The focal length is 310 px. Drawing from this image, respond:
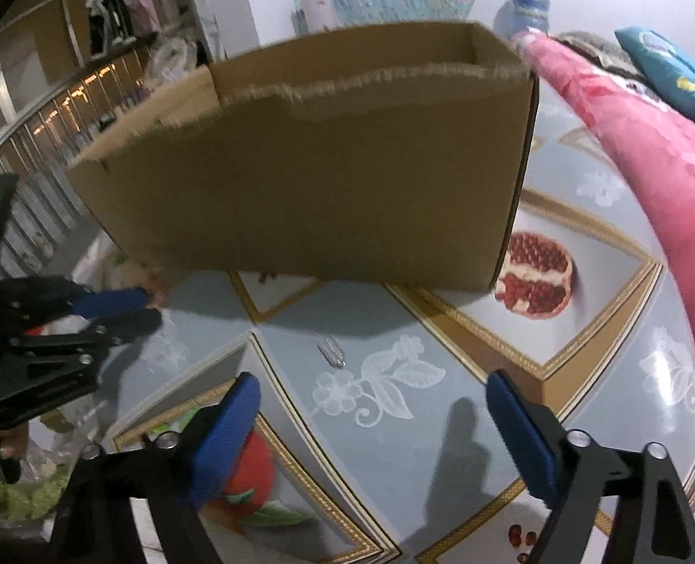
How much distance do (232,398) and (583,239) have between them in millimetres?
238

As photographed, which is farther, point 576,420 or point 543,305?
point 543,305

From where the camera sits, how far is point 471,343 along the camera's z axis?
0.17 m

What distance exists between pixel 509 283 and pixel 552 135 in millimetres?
218

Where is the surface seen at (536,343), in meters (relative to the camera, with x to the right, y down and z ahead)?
(0.108, 0.035, 0.152)

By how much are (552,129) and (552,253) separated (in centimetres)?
20.1

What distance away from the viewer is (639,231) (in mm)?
161

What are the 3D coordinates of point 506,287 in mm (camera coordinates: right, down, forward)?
(101, 3, 181)

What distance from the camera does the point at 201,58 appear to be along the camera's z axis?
160.9 cm

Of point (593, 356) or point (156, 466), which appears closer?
point (156, 466)

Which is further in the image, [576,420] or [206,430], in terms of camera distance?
[576,420]

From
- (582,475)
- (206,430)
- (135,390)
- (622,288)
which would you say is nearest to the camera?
(582,475)

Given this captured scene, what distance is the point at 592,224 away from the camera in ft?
0.59

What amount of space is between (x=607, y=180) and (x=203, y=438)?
335 millimetres

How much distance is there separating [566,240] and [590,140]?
178mm

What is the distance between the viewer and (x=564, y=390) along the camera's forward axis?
12.9cm

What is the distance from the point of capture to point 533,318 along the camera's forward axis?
16.2 centimetres

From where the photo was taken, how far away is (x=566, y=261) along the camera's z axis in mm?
174

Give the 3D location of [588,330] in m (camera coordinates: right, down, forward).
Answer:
(0.142, 0.028, 0.142)

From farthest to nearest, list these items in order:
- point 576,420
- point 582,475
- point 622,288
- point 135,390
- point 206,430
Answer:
point 135,390
point 622,288
point 576,420
point 206,430
point 582,475

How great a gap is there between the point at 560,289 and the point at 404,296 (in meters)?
0.10

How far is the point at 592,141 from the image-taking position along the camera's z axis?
238 millimetres

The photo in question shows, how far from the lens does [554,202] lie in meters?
0.21
